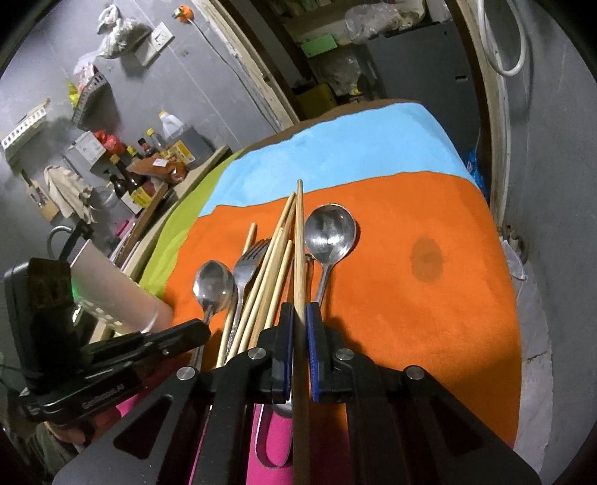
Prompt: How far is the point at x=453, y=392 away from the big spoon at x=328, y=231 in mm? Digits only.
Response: 134

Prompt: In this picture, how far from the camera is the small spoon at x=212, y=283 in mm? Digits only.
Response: 173

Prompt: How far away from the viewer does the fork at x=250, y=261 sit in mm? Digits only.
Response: 197

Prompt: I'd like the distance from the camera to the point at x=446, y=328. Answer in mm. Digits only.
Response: 96

